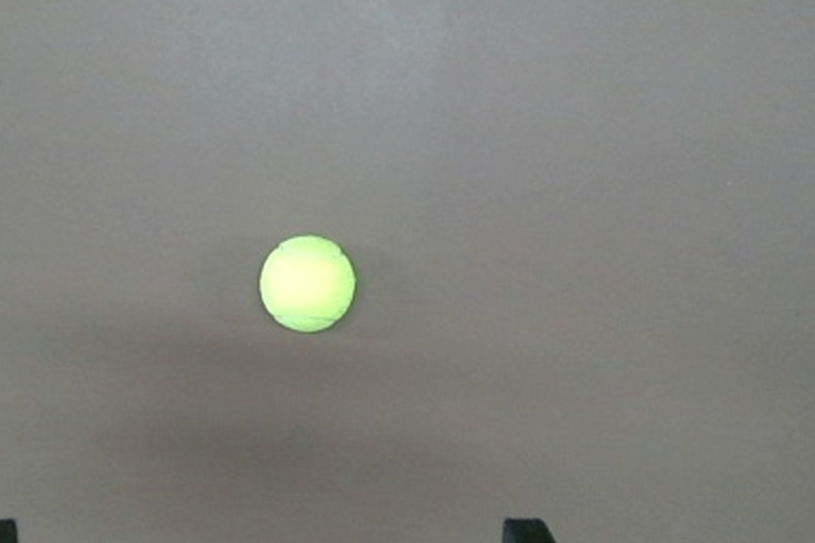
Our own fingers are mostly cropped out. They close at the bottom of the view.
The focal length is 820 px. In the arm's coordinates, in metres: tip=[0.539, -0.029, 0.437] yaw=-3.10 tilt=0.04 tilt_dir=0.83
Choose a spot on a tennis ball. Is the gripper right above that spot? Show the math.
Tennis ball: at (305, 275)
Where the gripper would land: (318, 244)
Gap right in the image ≈ -0.009 m
Gap up in the image ≈ -0.019 m
Image right, in the arm's axes = (cos(yaw), sin(yaw)) = (cos(-3.10), sin(-3.10)) = (-0.999, -0.042)
Image up, in the arm's axes = (-sin(yaw), cos(yaw)) = (0.042, -0.999)
Move = gap right * image right + gap up * image up = -0.009 * (-0.999, -0.042) + (-0.019) * (0.042, -0.999) = (0.008, 0.019) m
New position = tip + move = (0.539, -0.029) + (0.008, 0.019) = (0.547, -0.010) m
Distance to move = sqrt(0.008^2 + 0.019^2) = 0.021 m
Lined up (within 0.02 m)? 0.021 >= 0.02, so no
